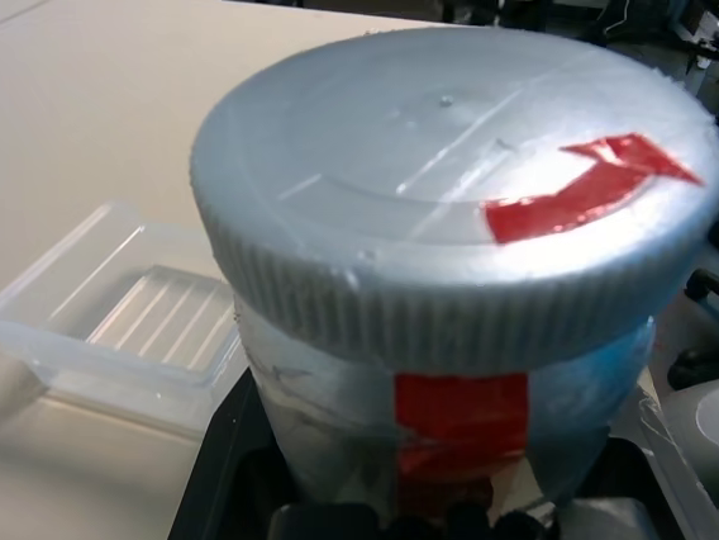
Input: Can you tell whether the lid @ <447, 176> is broader than 10 cm?
Output: Nope
Input: The lid @ <447, 176> is how far from the camera? Answer in a sentence.
Output: The depth is 5.7 cm.
